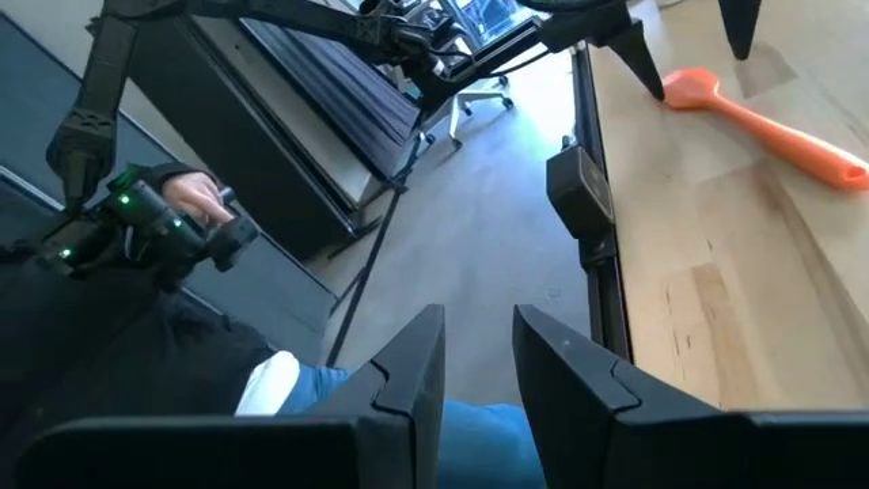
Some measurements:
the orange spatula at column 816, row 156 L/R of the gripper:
right
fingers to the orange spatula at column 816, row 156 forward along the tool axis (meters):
0.142
